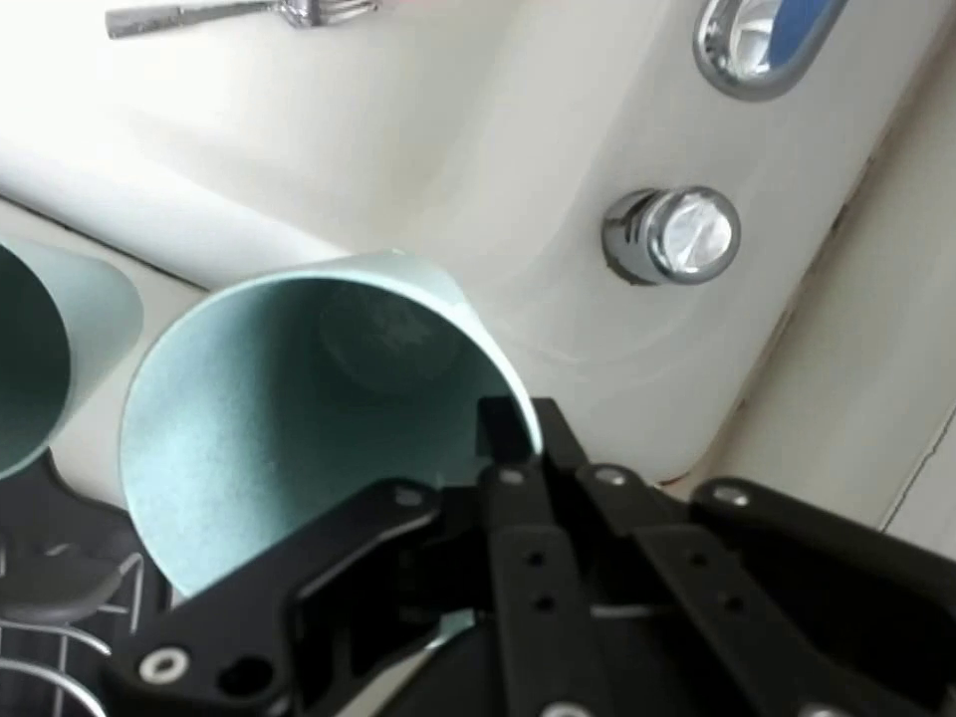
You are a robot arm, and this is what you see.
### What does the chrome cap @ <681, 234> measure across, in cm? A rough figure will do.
About 4 centimeters.

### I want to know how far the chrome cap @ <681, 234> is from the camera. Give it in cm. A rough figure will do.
30 centimeters, roughly.

